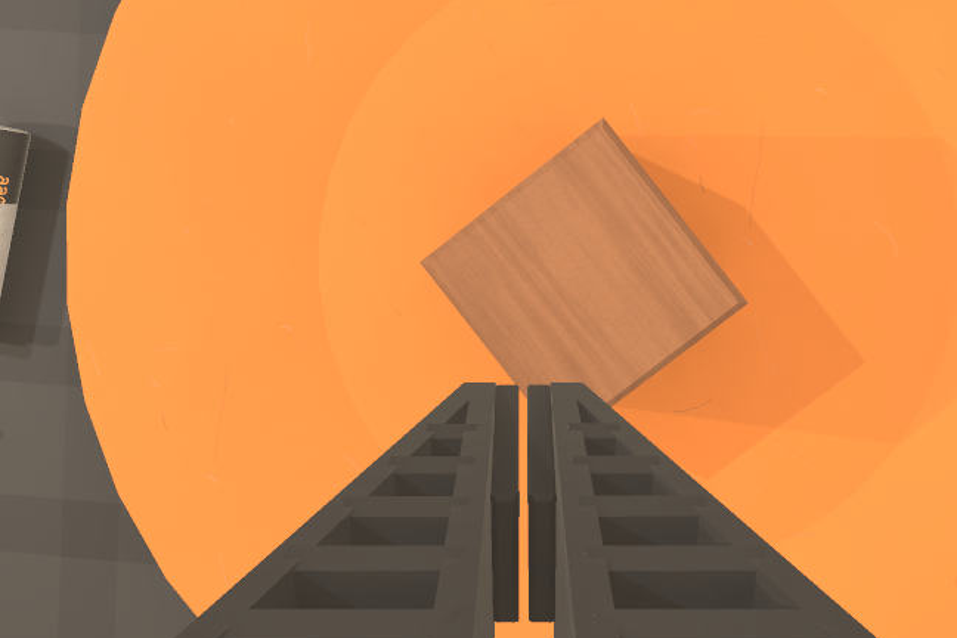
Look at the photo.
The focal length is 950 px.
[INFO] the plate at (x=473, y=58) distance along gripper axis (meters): 0.13
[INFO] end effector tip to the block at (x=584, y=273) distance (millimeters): 80
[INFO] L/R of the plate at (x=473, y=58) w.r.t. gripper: left
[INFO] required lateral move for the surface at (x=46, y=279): left
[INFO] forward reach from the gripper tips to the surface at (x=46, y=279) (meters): 0.13
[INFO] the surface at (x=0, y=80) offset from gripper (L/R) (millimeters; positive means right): -123
